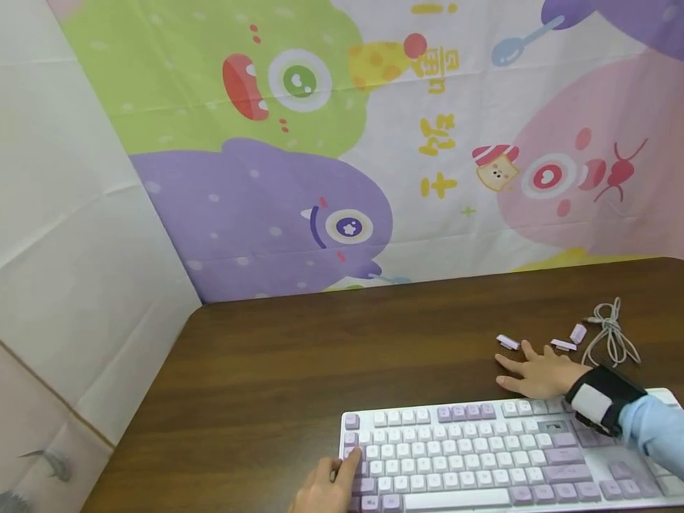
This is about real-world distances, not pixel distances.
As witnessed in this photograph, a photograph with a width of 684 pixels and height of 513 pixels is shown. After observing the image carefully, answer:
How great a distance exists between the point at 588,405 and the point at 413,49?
50.0cm

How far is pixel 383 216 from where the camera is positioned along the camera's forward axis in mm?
615

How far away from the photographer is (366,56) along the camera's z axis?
455 millimetres

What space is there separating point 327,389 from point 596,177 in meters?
0.575

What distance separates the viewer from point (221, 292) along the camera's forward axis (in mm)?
762

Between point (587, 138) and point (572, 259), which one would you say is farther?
point (572, 259)

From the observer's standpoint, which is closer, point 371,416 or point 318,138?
point 371,416

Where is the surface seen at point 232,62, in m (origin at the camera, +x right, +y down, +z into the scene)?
(-0.135, -0.271, 0.473)

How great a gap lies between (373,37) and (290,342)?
1.730 ft

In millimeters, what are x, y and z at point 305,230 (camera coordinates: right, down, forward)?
(-62, -51, 643)

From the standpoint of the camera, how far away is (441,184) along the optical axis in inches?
22.39

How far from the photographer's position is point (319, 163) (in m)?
0.557

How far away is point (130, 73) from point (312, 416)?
55.9 centimetres

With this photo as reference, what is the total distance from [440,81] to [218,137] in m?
0.323

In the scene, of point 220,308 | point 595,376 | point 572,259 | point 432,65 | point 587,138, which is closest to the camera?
point 595,376

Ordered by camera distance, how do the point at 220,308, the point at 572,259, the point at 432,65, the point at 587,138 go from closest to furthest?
the point at 432,65 → the point at 587,138 → the point at 572,259 → the point at 220,308

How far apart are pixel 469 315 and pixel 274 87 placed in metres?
0.490

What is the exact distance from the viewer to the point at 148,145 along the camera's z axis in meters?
0.560

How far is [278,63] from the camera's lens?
0.468 metres

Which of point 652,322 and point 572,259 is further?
point 572,259

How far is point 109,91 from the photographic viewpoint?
0.511 m

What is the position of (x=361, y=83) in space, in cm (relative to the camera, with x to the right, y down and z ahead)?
(2.7, -25.5, 47.7)

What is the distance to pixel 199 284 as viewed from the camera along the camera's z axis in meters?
0.746
